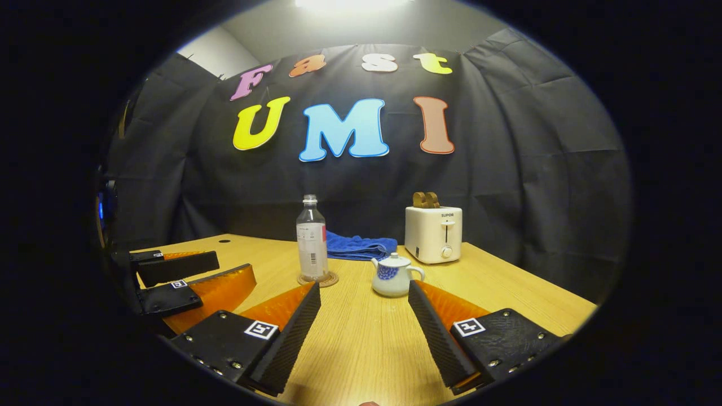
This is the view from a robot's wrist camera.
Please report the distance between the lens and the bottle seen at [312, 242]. Roughly 326 millimeters.
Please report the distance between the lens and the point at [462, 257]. Roughly 449 millimeters.
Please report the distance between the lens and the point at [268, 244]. Roughly 624 millimeters.
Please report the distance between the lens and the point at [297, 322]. Roughly 82 millimeters.
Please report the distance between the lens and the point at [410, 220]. Roughly 532 millimeters.
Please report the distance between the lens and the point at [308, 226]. Roughly 324 millimeters.
